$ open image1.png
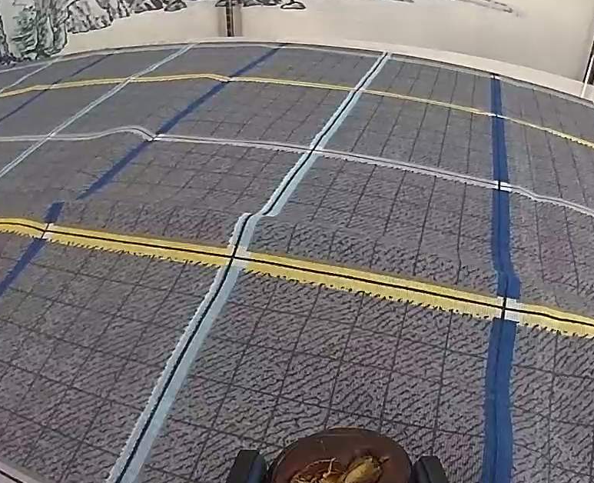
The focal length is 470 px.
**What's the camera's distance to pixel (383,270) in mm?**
185 mm

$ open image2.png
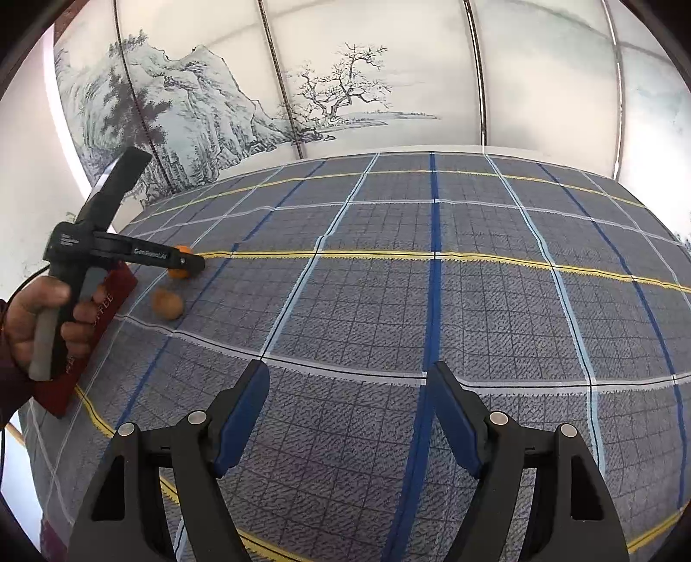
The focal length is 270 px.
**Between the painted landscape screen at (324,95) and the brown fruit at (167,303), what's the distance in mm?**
617 mm

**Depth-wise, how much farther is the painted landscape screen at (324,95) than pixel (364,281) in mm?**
336 mm

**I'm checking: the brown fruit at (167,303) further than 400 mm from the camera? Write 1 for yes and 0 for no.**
0

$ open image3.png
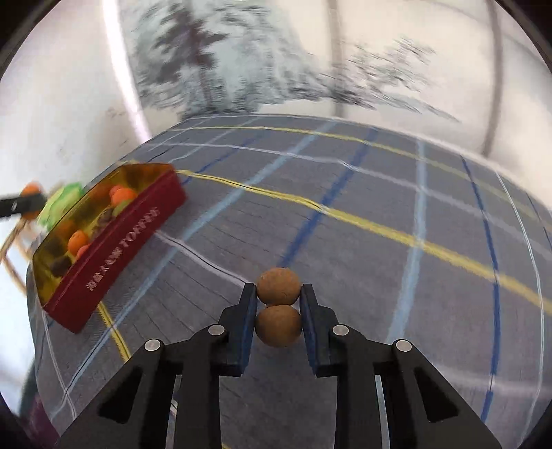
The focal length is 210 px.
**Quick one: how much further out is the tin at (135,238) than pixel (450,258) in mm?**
46 mm

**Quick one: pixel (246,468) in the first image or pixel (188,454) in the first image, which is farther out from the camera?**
pixel (188,454) in the first image

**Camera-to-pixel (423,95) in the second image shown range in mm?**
488 mm

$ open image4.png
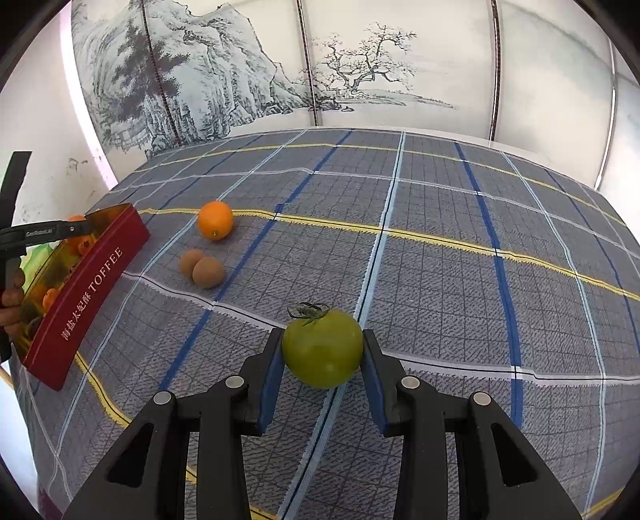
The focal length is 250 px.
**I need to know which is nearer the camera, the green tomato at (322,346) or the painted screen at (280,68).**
the green tomato

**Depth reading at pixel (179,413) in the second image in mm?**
140 mm

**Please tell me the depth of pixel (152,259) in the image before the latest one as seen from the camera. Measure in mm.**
192 mm

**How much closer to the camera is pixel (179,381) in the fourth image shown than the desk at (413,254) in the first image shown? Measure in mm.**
65 mm

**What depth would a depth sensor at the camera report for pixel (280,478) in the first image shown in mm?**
98 mm

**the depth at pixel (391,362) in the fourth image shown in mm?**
92 mm

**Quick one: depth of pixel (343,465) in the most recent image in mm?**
92 mm

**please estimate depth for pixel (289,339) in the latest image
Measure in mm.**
105 mm

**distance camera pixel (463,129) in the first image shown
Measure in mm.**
298 mm

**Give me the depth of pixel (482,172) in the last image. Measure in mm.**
282 mm

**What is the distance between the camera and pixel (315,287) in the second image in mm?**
206 mm

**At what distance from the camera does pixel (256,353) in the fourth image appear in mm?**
140 mm

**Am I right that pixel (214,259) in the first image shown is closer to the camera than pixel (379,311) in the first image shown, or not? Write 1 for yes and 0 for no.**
0

